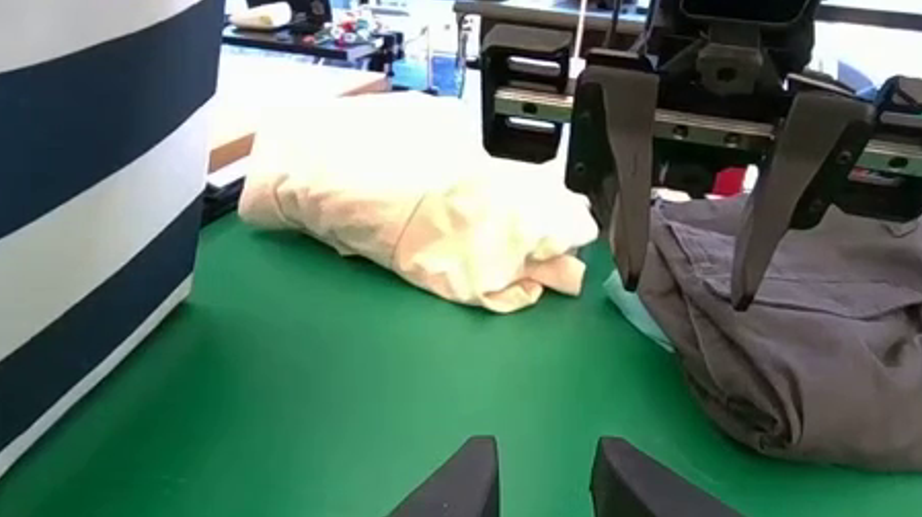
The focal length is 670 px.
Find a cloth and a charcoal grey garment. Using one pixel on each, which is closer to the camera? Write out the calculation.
Cloth: pixel (372, 173), depth ≈ 54.0 cm
Charcoal grey garment: pixel (916, 353), depth ≈ 40.1 cm
Compare the depths: 40.1 < 54.0
Answer: charcoal grey garment
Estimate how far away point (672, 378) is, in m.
0.46
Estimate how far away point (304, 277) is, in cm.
54.1
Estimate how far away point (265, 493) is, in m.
0.35
